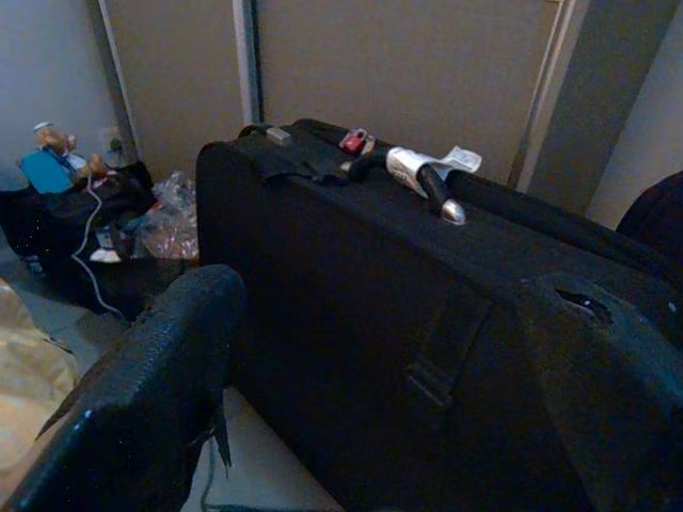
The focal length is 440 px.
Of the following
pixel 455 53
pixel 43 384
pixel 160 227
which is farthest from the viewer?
pixel 160 227

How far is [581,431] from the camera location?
7.6 cm

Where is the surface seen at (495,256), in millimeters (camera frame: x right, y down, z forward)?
(149, 1, 425)

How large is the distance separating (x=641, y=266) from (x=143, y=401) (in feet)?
1.65

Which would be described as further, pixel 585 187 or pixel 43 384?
pixel 585 187

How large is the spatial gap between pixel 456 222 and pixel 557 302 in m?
0.40

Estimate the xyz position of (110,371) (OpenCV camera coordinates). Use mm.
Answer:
(-33, 17, 61)

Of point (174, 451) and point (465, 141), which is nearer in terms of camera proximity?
point (174, 451)

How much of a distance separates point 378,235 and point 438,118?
0.32m

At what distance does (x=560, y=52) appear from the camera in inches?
20.90

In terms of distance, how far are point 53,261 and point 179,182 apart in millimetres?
406

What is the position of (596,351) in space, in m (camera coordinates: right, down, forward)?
(0.043, 0.016, 0.073)

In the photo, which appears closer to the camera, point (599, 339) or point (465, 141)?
point (599, 339)

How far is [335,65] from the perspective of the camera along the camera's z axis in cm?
77.9

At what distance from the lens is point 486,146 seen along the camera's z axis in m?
0.64

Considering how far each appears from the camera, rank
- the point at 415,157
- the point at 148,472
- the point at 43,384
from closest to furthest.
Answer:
the point at 148,472, the point at 43,384, the point at 415,157

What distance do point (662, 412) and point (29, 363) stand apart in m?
0.46

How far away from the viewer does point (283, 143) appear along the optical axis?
24.41 inches

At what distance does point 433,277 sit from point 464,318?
4.8 centimetres

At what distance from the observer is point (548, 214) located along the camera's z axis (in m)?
0.49

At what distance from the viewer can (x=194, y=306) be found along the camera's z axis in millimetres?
77

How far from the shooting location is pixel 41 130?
43.58 inches

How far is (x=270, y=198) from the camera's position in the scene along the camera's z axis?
0.56 meters
